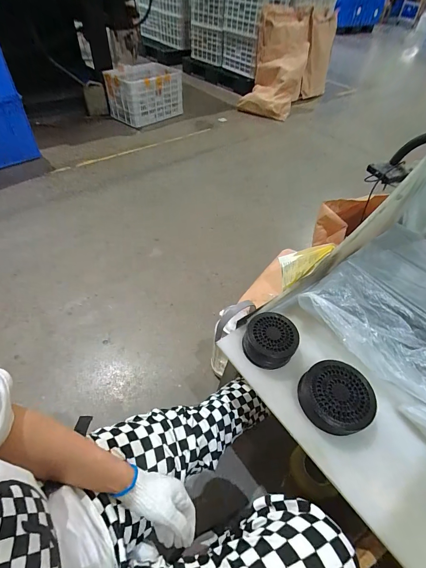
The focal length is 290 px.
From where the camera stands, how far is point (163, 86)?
2078 mm

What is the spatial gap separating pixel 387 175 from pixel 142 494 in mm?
829

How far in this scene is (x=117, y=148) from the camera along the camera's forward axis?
6.086ft

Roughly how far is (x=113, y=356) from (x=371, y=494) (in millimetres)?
808

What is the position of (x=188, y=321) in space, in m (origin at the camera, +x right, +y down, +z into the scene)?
(-0.093, 0.142, 1.096)

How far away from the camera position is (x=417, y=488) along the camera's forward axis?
446 mm

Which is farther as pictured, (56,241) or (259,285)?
(56,241)

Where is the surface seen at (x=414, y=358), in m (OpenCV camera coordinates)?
(0.371, 0.137, 0.529)

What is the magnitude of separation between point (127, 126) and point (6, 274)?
1.473 meters

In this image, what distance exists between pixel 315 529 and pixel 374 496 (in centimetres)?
12.6

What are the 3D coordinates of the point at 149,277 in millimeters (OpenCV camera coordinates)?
(-269, -29, 1222)

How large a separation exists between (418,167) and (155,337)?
899 millimetres

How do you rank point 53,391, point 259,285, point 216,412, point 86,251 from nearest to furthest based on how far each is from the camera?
point 216,412 < point 53,391 < point 259,285 < point 86,251

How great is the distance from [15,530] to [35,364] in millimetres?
863

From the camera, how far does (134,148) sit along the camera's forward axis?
73.76 inches

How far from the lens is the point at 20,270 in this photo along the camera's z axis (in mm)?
1204

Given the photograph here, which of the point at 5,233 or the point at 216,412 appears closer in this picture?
the point at 216,412

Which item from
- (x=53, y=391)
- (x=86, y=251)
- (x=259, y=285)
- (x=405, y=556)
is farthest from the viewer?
(x=86, y=251)

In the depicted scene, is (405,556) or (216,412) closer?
(405,556)

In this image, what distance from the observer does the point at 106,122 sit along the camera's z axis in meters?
2.197

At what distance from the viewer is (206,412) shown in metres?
0.618

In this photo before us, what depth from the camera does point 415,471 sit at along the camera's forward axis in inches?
18.15

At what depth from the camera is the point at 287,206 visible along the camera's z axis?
1541 millimetres
